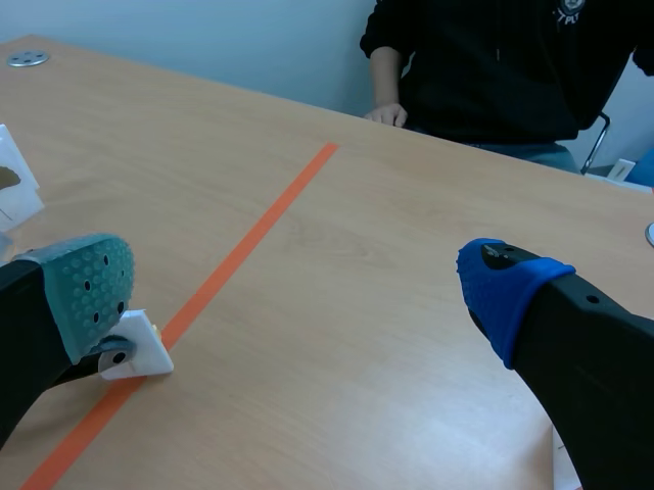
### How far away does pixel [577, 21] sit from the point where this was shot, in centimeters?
Approximately 66 centimeters

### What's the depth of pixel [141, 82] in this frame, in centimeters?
Approximately 74 centimeters

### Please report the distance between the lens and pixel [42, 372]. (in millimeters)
Approximately 85 millimeters

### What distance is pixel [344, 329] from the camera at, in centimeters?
Approximately 39 centimeters

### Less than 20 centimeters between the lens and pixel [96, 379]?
No

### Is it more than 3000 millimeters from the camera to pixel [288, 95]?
No

